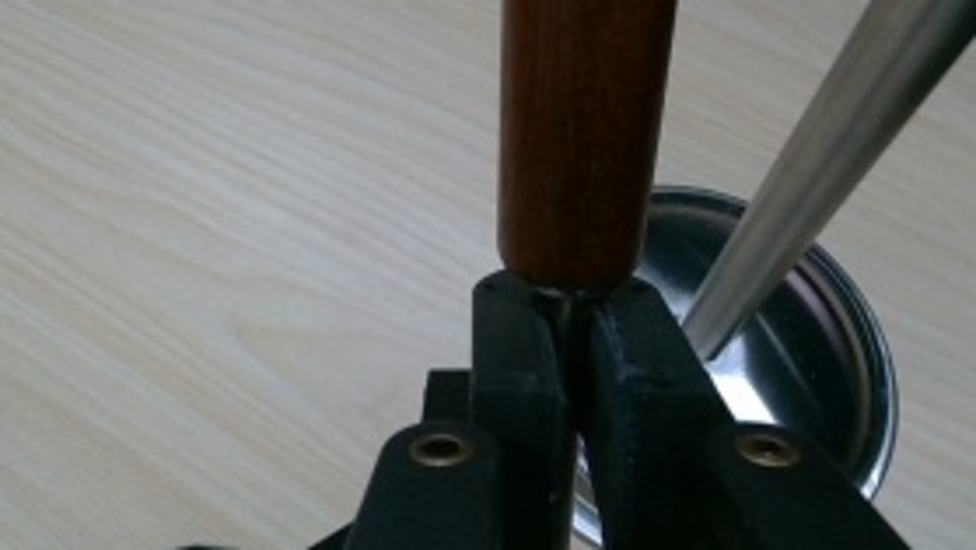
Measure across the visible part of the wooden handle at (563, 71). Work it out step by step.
Real size ≈ 1.7 cm
Endpoints: (503, 67), (664, 79)
Size in pixels = √((664 − 503)² + (79 − 67)²) = 161 px
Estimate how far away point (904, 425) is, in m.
0.268
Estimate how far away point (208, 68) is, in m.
0.330
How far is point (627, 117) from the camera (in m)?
0.081
